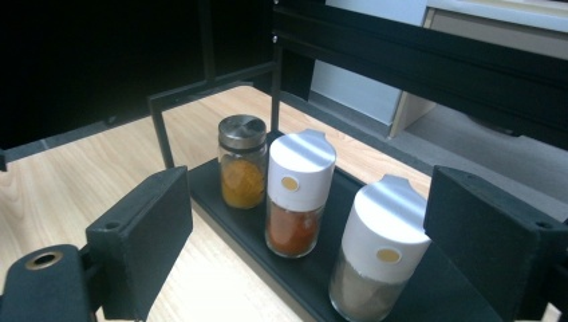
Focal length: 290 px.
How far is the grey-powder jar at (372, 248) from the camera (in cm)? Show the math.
Physical size ≈ 5.6 cm
Opposite edges: (342, 239), (419, 263)
Apparent size = √((419 - 342)² + (263 - 239)²) = 81 px
Depth = focal length × physical size / apparent size = 290 × 5.6 / 81 = 20.0 cm
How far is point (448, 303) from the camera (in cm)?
28.7
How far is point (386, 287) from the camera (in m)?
0.220
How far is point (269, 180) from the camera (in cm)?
26.0
